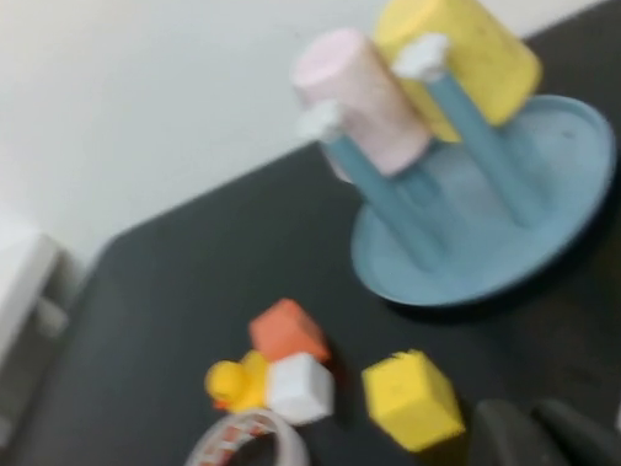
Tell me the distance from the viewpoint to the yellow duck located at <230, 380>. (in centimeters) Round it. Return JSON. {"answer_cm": 53}
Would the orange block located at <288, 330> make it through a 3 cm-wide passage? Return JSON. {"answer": false}
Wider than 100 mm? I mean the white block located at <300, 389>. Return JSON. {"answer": false}
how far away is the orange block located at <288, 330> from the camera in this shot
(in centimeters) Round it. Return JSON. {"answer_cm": 51}
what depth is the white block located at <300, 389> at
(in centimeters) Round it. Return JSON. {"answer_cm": 46}
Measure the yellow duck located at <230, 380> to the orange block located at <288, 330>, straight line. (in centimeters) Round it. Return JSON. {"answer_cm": 6}
